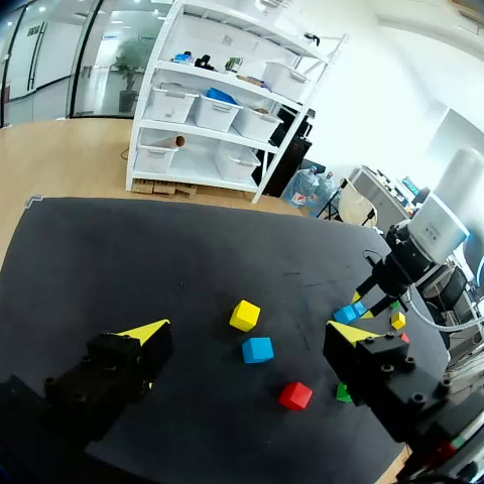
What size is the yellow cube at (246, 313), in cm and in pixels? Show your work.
True span ≈ 3.9 cm
Endpoints: (239, 328), (251, 303)
Span in the image = sqrt((251 - 239)^2 + (328 - 303)^2) = 28 px
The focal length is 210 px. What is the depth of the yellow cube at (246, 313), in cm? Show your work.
Depth = focal length * true span / span in the image = 210 * 3.9 / 28 = 29.2 cm
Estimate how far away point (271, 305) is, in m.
0.34
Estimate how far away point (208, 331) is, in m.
0.27
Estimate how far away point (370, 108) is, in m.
2.06
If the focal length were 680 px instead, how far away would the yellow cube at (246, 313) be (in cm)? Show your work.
Depth = focal length * true span / span in the image = 680 * 3.9 / 28 = 94.7 cm
